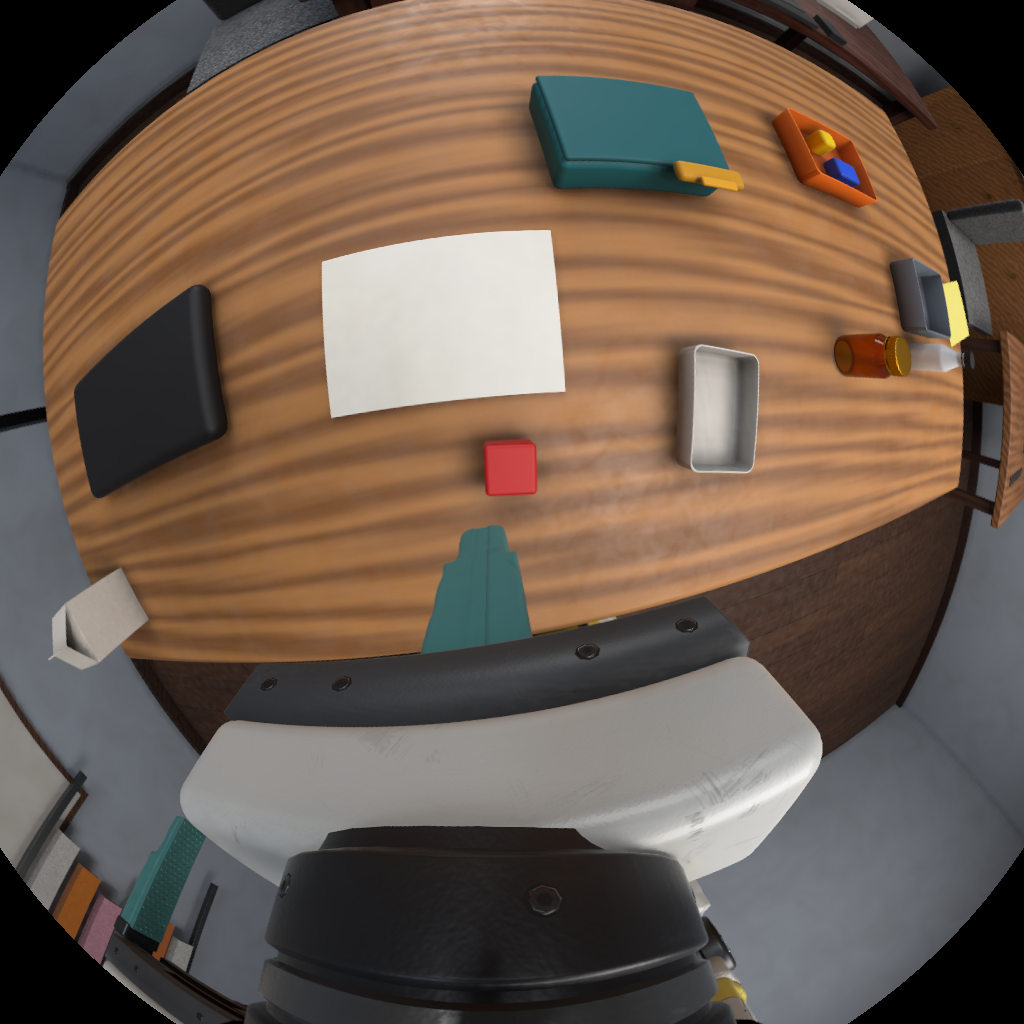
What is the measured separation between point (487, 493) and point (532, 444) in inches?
2.18

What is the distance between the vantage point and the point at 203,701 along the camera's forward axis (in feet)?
4.453

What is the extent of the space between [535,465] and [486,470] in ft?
0.133

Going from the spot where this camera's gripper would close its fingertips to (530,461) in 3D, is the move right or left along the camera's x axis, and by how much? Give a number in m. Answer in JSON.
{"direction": "right", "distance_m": 0.028}

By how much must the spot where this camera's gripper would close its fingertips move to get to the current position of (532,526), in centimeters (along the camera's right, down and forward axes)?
(3.2, -0.5, 17.4)

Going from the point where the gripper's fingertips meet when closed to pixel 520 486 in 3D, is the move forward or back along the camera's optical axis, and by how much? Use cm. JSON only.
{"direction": "forward", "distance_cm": 12.2}

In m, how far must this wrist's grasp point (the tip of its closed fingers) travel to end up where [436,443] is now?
0.176

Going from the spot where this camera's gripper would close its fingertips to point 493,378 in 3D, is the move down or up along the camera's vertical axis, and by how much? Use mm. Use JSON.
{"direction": "up", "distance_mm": 137}

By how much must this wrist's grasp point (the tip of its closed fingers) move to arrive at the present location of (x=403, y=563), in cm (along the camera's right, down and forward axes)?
(-9.8, 3.4, 17.8)

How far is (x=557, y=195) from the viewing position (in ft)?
0.859

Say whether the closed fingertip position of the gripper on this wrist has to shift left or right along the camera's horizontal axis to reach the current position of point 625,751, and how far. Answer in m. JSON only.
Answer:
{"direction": "right", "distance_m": 0.028}

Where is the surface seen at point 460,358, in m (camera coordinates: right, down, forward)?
(-0.046, -0.136, 0.305)

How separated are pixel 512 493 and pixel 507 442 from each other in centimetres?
4.4

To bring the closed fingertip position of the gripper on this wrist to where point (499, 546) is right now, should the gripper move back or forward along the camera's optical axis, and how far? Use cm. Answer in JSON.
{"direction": "back", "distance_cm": 3.2}

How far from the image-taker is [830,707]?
1.687 meters

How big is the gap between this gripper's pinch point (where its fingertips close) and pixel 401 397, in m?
0.197

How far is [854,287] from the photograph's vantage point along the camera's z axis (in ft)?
0.929

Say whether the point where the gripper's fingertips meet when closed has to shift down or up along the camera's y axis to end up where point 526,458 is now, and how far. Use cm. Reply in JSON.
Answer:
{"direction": "up", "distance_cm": 6.2}

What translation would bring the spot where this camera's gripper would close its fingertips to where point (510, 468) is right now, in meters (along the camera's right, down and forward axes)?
(0.011, -0.054, 0.117)

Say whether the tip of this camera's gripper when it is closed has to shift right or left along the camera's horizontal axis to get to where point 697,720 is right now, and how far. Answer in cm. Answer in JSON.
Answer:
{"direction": "right", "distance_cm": 3.9}
